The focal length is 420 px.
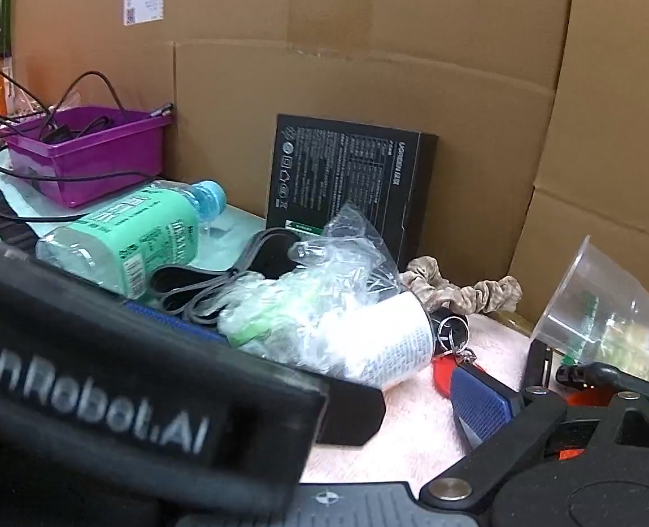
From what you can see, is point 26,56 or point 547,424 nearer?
point 547,424

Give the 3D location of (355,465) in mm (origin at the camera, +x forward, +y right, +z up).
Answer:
(165, 14, -86)

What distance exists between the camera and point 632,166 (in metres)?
0.198

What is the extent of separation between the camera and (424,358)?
0.186 meters

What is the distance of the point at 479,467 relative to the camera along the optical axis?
62 millimetres

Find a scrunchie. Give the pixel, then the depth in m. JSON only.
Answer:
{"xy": [461, 294], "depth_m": 0.231}

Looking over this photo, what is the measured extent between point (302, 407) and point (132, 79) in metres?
0.487

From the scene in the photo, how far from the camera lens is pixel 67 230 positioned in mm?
210

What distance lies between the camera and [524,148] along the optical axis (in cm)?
24.1

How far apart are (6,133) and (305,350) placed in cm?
48.8

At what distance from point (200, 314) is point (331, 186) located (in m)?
0.120

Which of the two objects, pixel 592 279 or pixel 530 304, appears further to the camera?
pixel 530 304

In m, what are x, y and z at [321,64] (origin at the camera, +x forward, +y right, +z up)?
(0.298, -0.002, 0.153)

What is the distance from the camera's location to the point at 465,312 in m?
0.227

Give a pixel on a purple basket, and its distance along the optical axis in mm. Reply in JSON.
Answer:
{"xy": [88, 153], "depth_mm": 347}

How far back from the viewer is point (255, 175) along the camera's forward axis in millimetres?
375

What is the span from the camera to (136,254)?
229 mm

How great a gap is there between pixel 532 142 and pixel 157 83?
37.6 cm

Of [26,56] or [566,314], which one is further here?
[26,56]

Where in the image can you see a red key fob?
[441,374]
